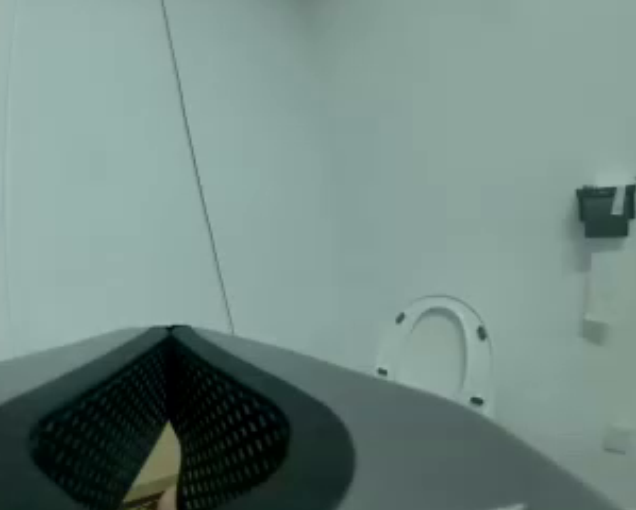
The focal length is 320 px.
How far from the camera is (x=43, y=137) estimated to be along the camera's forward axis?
68.1 cm

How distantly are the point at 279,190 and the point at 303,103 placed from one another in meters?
0.438

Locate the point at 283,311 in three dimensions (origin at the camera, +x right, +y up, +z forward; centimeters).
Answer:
(-13.9, -24.5, 144.6)

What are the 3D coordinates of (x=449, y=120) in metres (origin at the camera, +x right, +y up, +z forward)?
(0.499, 0.451, 1.158)

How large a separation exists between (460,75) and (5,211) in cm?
158.6

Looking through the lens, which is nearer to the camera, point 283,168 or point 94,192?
point 94,192

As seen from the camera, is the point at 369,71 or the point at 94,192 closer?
the point at 94,192

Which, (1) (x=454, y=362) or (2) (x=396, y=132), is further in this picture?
(2) (x=396, y=132)

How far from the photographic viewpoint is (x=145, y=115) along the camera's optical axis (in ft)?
2.992

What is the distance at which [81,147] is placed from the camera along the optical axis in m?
0.775

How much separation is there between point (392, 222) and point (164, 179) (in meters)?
0.926

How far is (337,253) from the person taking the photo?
1.640 m

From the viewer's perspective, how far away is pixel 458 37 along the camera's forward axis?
104.2 centimetres

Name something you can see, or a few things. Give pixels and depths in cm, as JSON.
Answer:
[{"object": "seat", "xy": [439, 355], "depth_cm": 104.1}]

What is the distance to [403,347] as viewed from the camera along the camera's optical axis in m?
1.107

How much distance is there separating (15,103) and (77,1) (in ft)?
1.496

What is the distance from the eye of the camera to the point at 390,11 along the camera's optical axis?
3.824 ft

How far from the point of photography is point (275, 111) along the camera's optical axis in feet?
4.282
